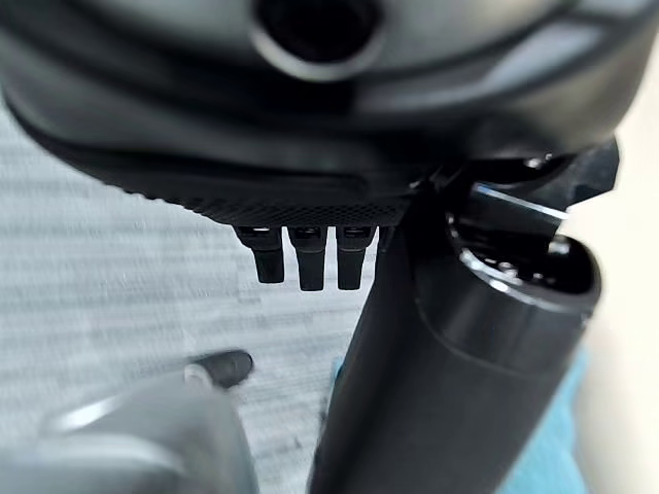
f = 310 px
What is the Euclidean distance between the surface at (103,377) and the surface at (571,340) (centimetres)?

Around 66.0 cm

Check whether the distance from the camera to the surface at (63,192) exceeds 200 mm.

Yep

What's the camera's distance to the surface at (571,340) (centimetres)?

Around 6.0 cm

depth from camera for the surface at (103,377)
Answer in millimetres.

Around 516 mm

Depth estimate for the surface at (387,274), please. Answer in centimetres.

Around 7.8 cm

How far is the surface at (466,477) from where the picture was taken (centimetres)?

Around 7.4 cm

